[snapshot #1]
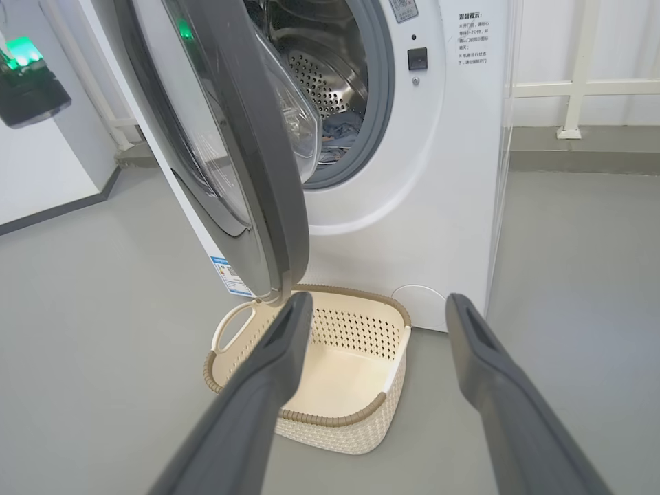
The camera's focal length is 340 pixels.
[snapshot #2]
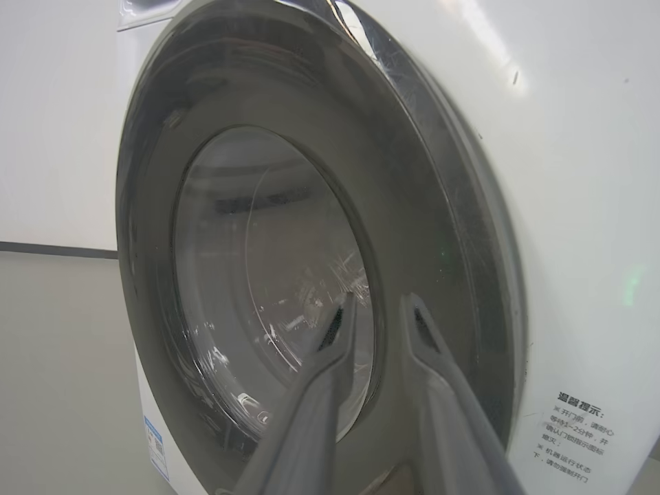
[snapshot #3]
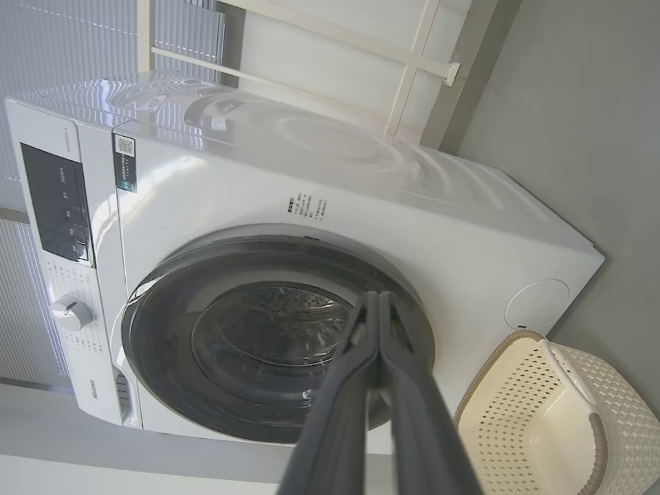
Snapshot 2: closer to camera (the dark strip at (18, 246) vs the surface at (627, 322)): The surface at (627, 322)
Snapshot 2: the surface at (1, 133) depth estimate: 1413 mm
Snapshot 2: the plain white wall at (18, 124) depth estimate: 1411 mm
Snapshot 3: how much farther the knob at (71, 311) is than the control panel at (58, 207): 70 mm
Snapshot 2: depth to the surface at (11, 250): 1479 mm
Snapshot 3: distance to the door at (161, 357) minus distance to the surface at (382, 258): 83 mm
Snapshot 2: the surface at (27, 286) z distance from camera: 1229 mm
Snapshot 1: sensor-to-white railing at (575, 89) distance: 890 mm
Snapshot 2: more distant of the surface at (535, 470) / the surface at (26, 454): The surface at (26, 454)
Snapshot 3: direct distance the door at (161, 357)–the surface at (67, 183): 262 mm
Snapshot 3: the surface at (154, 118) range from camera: 443 mm
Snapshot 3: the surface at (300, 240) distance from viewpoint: 408 mm
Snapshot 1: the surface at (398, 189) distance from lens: 463 mm
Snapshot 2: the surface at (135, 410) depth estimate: 750 mm
